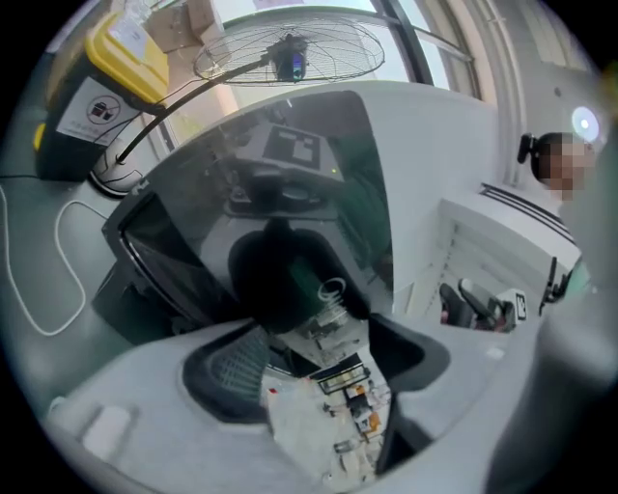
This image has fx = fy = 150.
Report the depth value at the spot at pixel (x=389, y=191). ~41.9 inches.
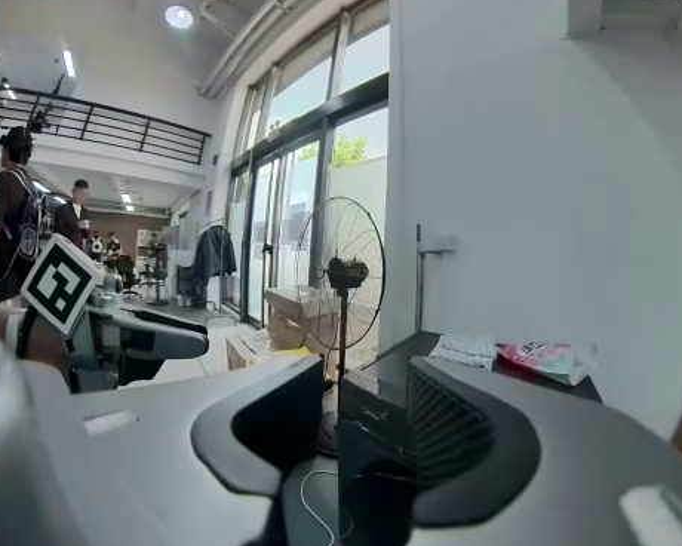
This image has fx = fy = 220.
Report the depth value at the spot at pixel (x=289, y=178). ~98.0 inches.
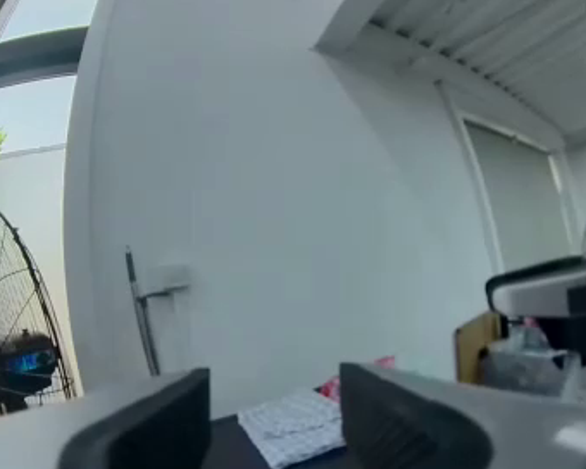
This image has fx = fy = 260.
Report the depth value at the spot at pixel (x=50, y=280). ~32.7 inches.
